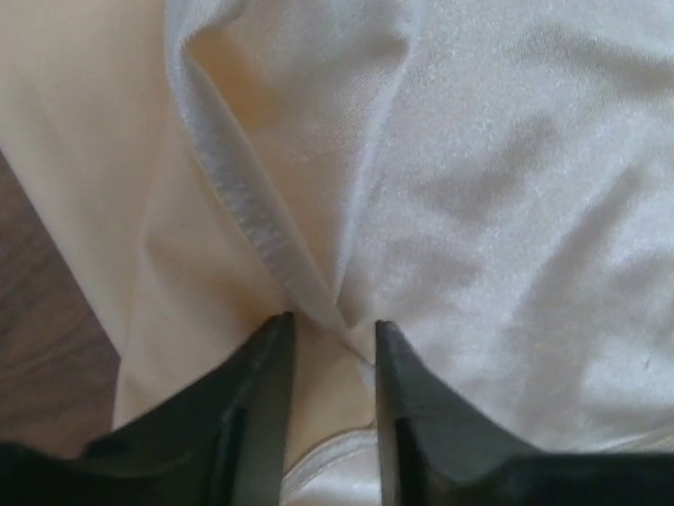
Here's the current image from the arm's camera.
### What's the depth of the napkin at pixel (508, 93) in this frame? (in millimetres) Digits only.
143

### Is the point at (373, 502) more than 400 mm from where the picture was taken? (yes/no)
no

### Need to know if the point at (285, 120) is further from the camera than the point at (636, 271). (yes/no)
no

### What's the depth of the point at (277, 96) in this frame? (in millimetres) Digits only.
136

